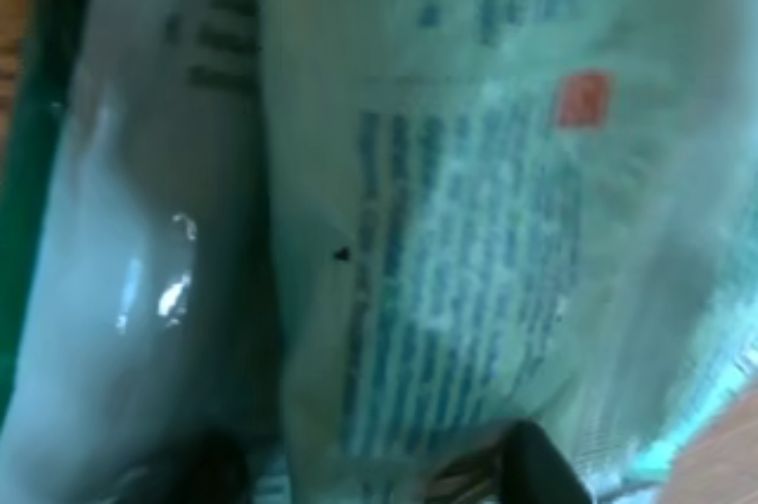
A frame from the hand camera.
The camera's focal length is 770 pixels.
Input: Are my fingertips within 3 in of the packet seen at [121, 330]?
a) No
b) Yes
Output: b
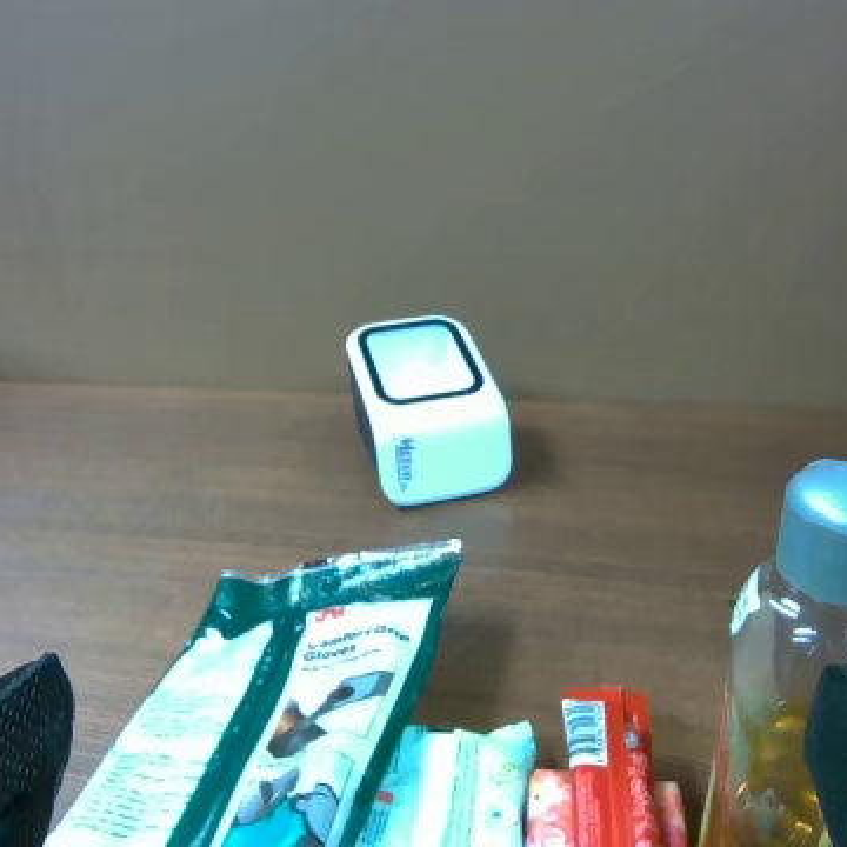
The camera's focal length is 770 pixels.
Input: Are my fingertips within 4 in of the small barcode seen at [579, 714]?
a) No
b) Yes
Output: a
